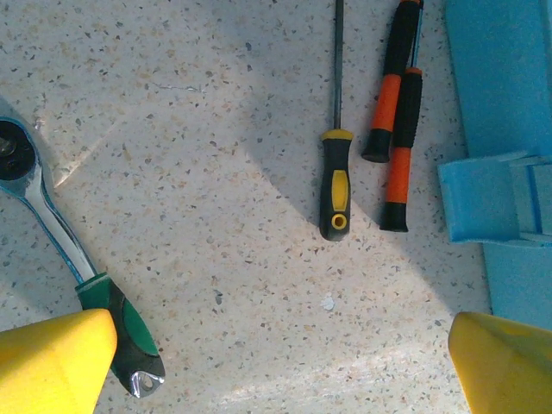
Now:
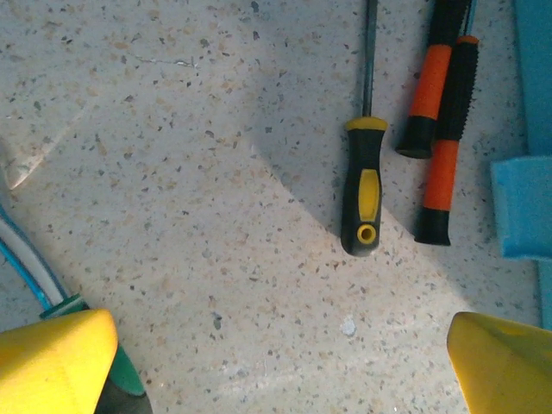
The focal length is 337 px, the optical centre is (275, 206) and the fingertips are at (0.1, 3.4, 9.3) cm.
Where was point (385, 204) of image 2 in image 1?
[354, 200]
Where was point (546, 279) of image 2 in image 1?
[490, 260]
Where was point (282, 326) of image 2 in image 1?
[272, 302]
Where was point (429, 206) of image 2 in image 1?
[390, 200]
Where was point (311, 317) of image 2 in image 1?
[297, 294]
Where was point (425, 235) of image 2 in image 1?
[388, 225]
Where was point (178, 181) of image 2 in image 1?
[188, 181]
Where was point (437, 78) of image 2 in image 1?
[391, 100]
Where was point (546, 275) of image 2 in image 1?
[490, 256]
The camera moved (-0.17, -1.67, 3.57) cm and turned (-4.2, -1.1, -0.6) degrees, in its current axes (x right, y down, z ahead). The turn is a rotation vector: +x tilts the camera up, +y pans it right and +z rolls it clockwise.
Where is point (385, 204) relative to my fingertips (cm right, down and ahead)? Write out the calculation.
Match in image 1: (354, 200)
Lens distortion: small
Without the rotation = (354, 200) rotated by (4.2, 1.1, 0.6) degrees = (361, 176)
Parallax in y = 176 - 204 = -28 px
Pixels from centre = 176 - 206 = -30 px
Depth = (focal length * move down - pixels from centre * move ahead) / parallax = (337 * (-1.67) - (-30) * 3.57) / (-28) = (-562.79 - (-107.1)) / (-28) = -455.69 / (-28) = 16.3 cm
Right of the camera = (x - centre x) * depth / focal length = (385 - 275) * 16.3 / 337 = 5.3 cm
Down from the camera = (y - centre y) * depth / focal length = (204 - 206) * 16.3 / 337 = -0.1 cm
From the fingertips = (right, down, depth) - fingertips = (5.3, -0.1, 16.3) - (0.1, 3.4, 9.3) = (5.2, -3.5, 7.0) cm
Between the fingers? no
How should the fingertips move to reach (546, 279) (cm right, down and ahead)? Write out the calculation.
Match in image 1: (490, 260)
Lens distortion: small
Without the rotation = (490, 260) rotated by (4.2, 1.1, 0.6) degrees = (497, 238)
Parallax in x = 497 - 546 = -49 px
Pixels from centre = 497 - 275 = 222 px
Depth = (focal length * move right - pixels from centre * move ahead) / parallax = (337 * (-0.17) - 222 * 3.57) / (-49) = (-57.29 - 792.54) / (-49) = -849.83 / (-49) = 17.3 cm
Right of the camera ~ 14.1 cm
Down from the camera ~ 3.8 cm
From the fingertips = (right, down, depth) - fingertips = (14.1, 3.8, 17.3) - (0.1, 3.4, 9.3) = (14.0, 0.4, 8.0) cm
Between the fingers? no
